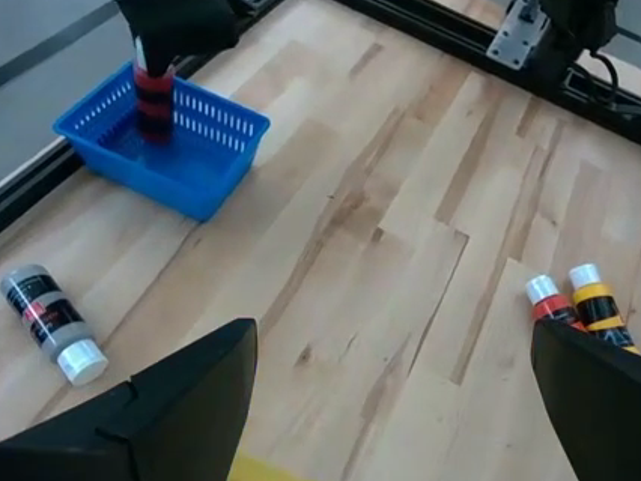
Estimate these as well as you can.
1. If the photo were rotated 90 degrees counterclockwise, would the red paint bottle near 552,307 appear above or below the grey paint bottle near 35,295?
above
2. Would the NumPy slice img[:, img.shape[1] // 2:] include the red paint bottle near 552,307?
yes
3. Would taping a card over the left half of the image leave the grey paint bottle near 35,295 mostly uncovered?
no
